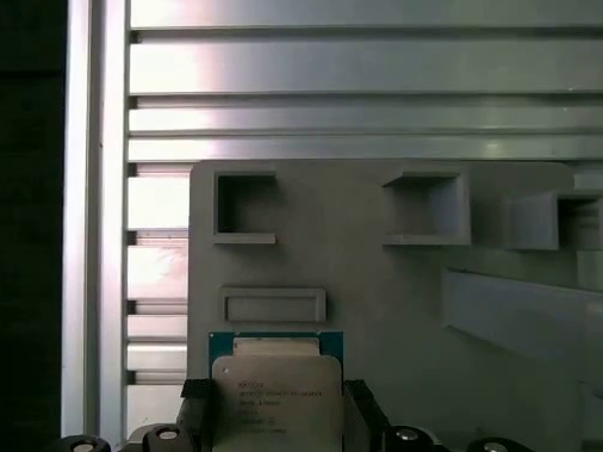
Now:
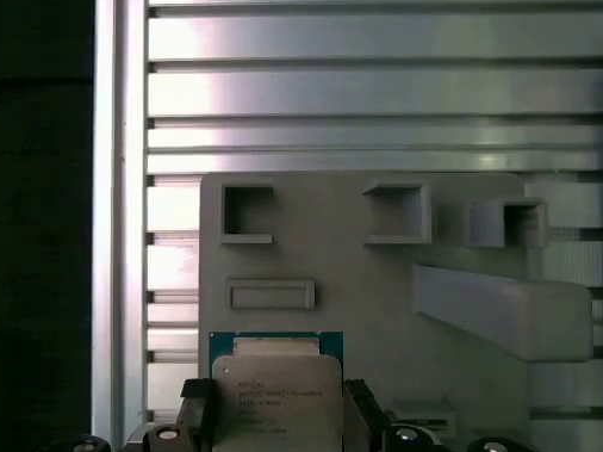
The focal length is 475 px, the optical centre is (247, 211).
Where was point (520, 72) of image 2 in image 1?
[566, 43]
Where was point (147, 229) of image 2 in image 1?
[127, 227]
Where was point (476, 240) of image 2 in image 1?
[518, 240]
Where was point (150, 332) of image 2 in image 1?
[131, 347]
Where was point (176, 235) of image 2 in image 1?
[163, 234]
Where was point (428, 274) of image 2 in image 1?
[462, 282]
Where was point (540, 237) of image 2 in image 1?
[602, 238]
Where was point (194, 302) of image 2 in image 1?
[182, 313]
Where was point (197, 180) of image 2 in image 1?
[186, 170]
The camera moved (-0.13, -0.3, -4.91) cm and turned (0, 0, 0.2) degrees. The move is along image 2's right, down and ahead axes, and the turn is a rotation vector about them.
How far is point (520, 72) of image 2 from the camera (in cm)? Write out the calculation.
In image 1: (566, 43)
Lens distortion: small
Without the rotation = (566, 43) rotated by (0, 0, -0.2) degrees = (565, 42)
Shift in x = 565 − 520 = 45 px
Pixels from centre = 565 − 247 = 318 px
Depth = (focal length × move right − pixels from centre × move ahead) ÷ shift = (475 × (-0.13) − 318 × (-4.91)) ÷ 45 = (-61.75 − (-1561.38)) ÷ 45 = 1499.63 ÷ 45 = 33.3 cm
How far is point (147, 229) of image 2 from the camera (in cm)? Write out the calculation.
In image 1: (127, 227)
Lens distortion: small
Without the rotation = (127, 227) rotated by (0, 0, -0.2) degrees = (127, 227)
Shift in x = 127 − 147 = -20 px
Pixels from centre = 127 − 247 = -120 px
Depth = (focal length × move right − pixels from centre × move ahead) ÷ shift = (475 × (-0.13) − (-120) × (-4.91)) ÷ (-20) = (-61.75 − 589.2) ÷ (-20) = -650.95 ÷ (-20) = 32.5 cm
